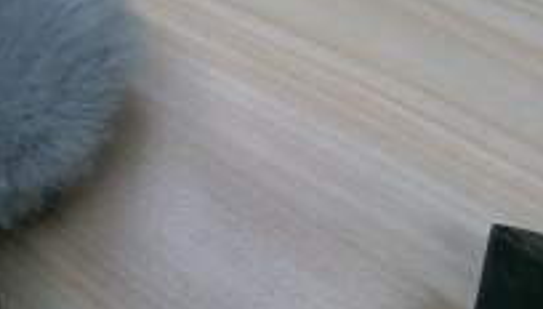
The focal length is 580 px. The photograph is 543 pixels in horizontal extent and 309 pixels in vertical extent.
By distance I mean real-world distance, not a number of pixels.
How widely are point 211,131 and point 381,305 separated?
49 mm

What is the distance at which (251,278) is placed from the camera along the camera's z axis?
0.107 meters

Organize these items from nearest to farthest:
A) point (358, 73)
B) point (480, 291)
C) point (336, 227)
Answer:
1. point (480, 291)
2. point (336, 227)
3. point (358, 73)

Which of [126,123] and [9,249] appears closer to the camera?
[9,249]

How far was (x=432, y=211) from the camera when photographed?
0.396ft

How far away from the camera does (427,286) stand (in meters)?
0.112

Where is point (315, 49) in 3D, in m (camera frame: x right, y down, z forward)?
(0.010, -0.024, 0.141)

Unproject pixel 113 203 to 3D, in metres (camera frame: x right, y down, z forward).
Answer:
(-0.032, 0.010, 0.112)

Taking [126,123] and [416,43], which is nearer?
[126,123]

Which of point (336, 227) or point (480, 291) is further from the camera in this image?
point (336, 227)

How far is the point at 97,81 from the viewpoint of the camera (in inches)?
3.99

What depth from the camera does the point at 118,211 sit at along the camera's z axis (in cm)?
11.1

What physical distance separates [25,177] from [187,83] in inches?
1.98

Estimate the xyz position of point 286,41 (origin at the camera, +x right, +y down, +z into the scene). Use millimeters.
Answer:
(3, -26, 141)

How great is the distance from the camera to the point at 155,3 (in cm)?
14.3

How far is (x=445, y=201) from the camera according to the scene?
0.402ft

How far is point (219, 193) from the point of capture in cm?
11.6

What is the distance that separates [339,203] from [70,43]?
0.198 ft

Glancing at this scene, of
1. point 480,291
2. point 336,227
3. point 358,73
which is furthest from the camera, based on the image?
point 358,73

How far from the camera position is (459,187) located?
0.125 metres

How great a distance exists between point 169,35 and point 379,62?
0.049m

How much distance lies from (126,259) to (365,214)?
48 millimetres

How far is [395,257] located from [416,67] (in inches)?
1.91
